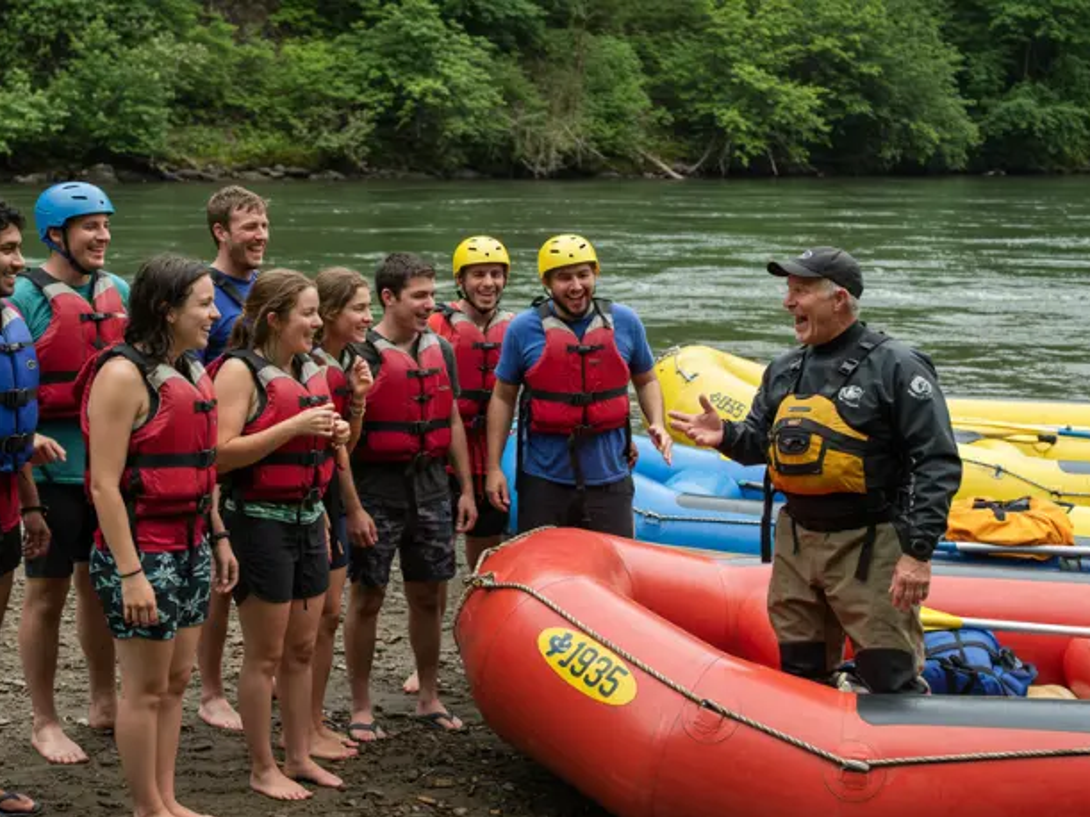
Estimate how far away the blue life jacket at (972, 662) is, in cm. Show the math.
Opposite edges: (924, 668), (1037, 673)
Physical size ≈ 32.3 cm
Size in the image = sqrt((1037 - 924)^2 + (673 - 668)^2) = 113 px
Focal length ≈ 1520 px
Distance = focal length * physical size / size in the image = 1520 * 32.3 / 113 = 434.5 cm
